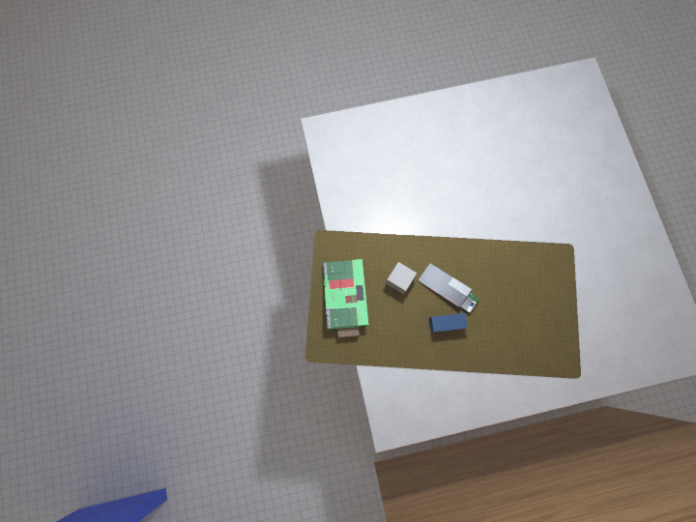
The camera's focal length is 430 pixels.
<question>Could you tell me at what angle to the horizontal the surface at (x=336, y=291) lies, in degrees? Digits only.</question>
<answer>10</answer>
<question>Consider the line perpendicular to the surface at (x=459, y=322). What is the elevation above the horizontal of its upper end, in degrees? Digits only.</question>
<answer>90</answer>
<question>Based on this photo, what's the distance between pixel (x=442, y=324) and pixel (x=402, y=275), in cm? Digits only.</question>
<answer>15.5</answer>
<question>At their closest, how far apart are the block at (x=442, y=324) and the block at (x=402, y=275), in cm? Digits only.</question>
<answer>8.9</answer>
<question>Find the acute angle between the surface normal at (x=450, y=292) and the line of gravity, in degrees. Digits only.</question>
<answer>9</answer>
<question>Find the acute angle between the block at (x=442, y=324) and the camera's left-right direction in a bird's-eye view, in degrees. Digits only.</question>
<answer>6</answer>
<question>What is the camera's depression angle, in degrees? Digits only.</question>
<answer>77</answer>
